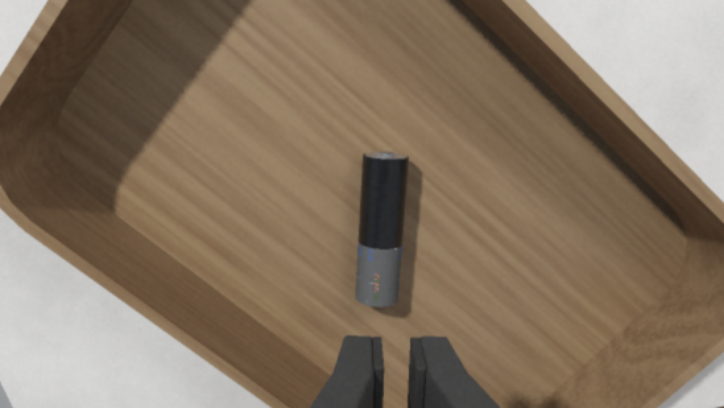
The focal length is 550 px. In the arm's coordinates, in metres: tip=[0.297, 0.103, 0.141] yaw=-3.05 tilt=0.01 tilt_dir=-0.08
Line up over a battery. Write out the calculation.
Battery: pixel (381, 227)
Where the gripper would land: (380, 236)
Gap right in the image ≈ 0.000 m
Gap up in the image ≈ 0.004 m
Image right, in the arm's axes = (cos(yaw), sin(yaw)) = (cos(-3.05), sin(-3.05)) = (-0.996, -0.091)
Image up, in the arm's axes = (-sin(yaw), cos(yaw)) = (0.091, -0.996)
Move = gap right · image right + gap up · image up = 0.000 · (-0.996, -0.091) + 0.004 · (0.091, -0.996) = (0.000, -0.004) m
New position = tip + move = (0.297, 0.103) + (0.000, -0.004) = (0.297, 0.099) m
Length of the move = √(0.000² + (-0.004)²) = 0.004 m
Lined up to begin with (within 0.02 m)? 0.004 < 0.02, so yes
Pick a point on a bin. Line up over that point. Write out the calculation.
Bin: pixel (248, 177)
Where the gripper would land: (380, 236)
Gap right in the image ≈ -0.062 m
Gap up in the image ≈ 0.022 m
Image right, in the arm's axes = (cos(yaw), sin(yaw)) = (cos(-3.05), sin(-3.05)) = (-0.996, -0.091)
Image up, in the arm's axes = (-sin(yaw), cos(yaw)) = (0.091, -0.996)
Move = gap right · image right + gap up · image up = -0.062 · (-0.996, -0.091) + 0.022 · (0.091, -0.996) = (0.064, -0.016) m
New position = tip + move = (0.297, 0.103) + (0.064, -0.016) = (0.361, 0.087) m
Length of the move = √(0.064² + (-0.016)²) = 0.066 m
Lined up to begin with (within 0.02 m)? 0.066 ≥ 0.02, so no
